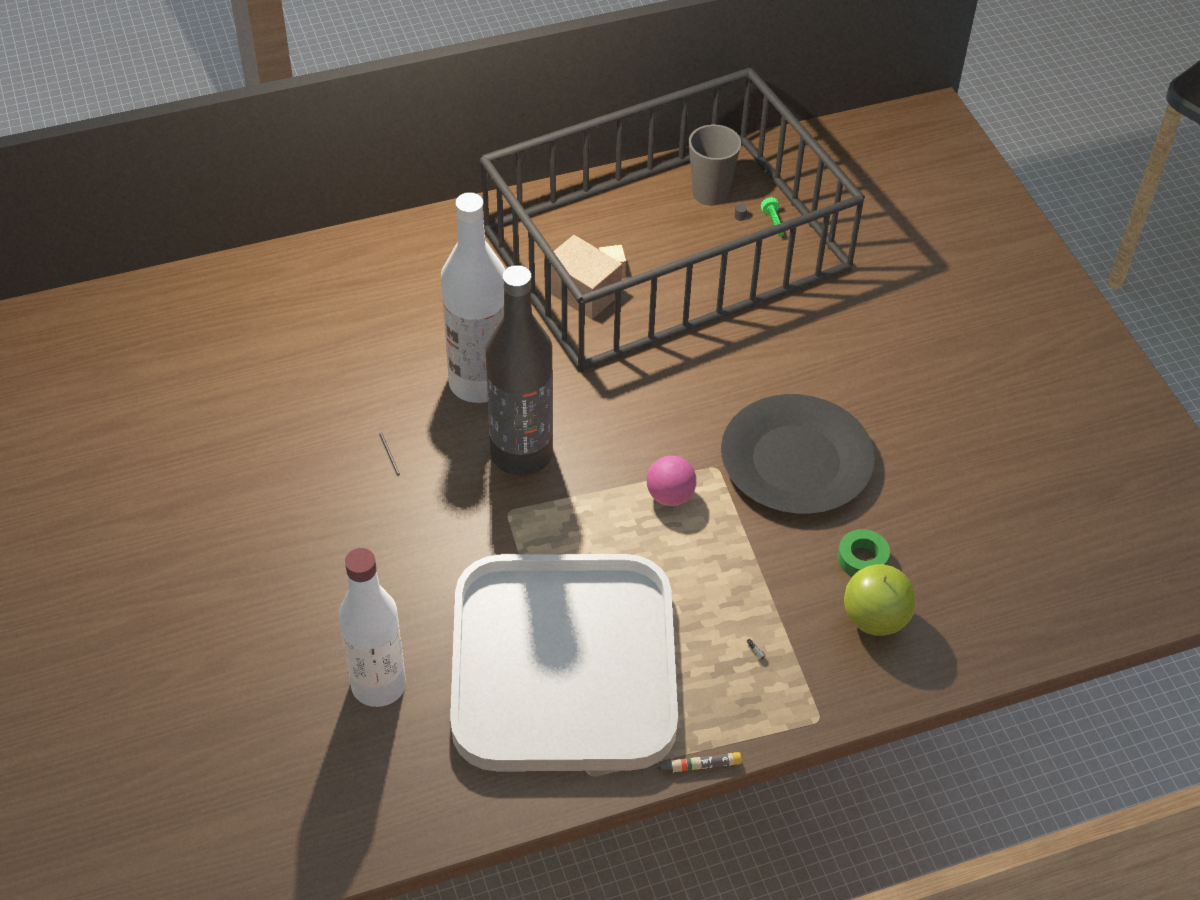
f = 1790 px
The distance between the lens and the cup at pixel column 713, row 162 is 2.37 m.
The camera is separated from the bottle at pixel column 371, row 634 by 1.83 m.
From the lens, the marker at pixel column 702, row 762 is about 1.89 m away.
Between point column 547, row 861 and point column 1046, row 667, the one more in the foreground is point column 1046, row 667.
